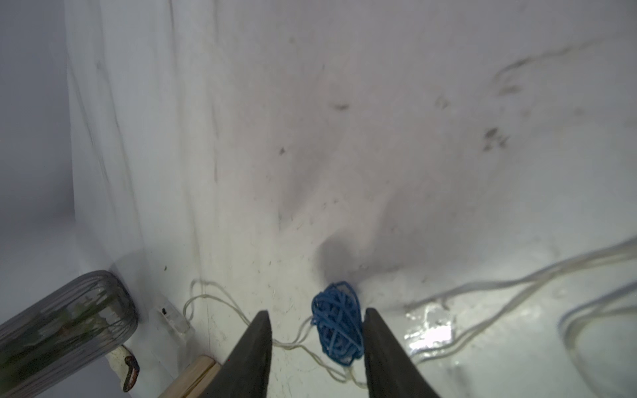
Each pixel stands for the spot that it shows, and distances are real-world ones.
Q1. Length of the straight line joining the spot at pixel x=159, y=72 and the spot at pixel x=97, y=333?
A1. My estimate is 33.0 cm.

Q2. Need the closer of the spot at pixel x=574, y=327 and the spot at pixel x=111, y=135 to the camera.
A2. The spot at pixel x=574, y=327, I think.

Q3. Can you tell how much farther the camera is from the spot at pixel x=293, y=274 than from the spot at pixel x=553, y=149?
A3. It's 7.0 cm deeper.

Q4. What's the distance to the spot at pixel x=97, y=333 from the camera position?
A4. Looks like 28.5 cm.

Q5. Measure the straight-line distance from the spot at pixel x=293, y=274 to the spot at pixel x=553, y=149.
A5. They're about 12.3 cm apart.

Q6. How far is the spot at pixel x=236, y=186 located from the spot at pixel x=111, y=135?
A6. Looks like 15.5 cm.

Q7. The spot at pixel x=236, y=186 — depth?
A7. Depth: 13.9 cm.

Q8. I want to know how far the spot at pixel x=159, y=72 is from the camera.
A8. 14.4 cm from the camera.

